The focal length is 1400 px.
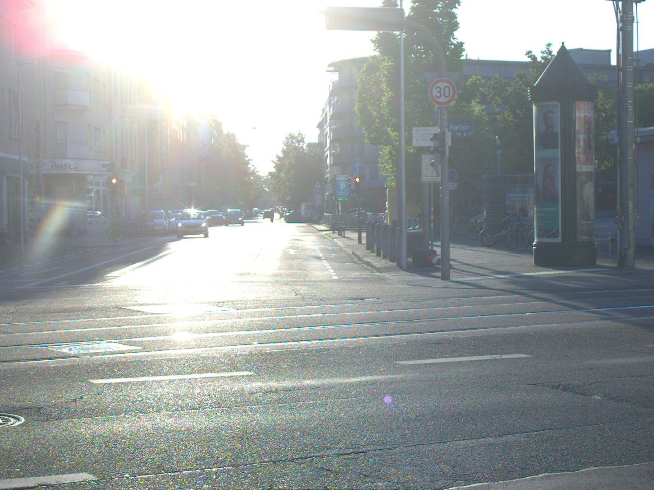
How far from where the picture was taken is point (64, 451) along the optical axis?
28.5 feet

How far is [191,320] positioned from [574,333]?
17.1ft

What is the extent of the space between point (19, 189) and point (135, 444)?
52.3 m

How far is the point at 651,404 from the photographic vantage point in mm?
10781

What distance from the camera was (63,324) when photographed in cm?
1780

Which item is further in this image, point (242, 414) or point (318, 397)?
point (318, 397)

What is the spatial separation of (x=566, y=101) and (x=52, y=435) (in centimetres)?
2627

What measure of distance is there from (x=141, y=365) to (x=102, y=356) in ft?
3.66

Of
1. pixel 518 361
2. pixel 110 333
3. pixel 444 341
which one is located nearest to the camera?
pixel 518 361

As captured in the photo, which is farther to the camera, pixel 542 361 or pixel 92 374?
pixel 542 361

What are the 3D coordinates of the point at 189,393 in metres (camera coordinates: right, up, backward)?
(-1.09, -1.18, -11.11)

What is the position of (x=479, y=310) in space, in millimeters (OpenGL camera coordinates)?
(2105, -897, -19325)

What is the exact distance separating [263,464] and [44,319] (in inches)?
423

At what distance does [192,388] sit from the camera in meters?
11.4

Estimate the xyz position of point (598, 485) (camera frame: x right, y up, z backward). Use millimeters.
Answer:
(1483, -1308, -7679)

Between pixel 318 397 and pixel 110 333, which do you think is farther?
pixel 110 333

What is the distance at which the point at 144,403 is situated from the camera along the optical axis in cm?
1061

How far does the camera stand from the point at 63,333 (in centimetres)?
1642

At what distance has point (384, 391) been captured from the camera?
11404mm

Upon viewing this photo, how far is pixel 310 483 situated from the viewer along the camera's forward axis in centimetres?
774

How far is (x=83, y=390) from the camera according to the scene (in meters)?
11.4

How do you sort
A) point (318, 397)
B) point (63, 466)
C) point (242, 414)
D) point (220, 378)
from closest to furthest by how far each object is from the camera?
point (63, 466) < point (242, 414) < point (318, 397) < point (220, 378)

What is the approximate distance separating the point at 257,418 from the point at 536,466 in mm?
2468
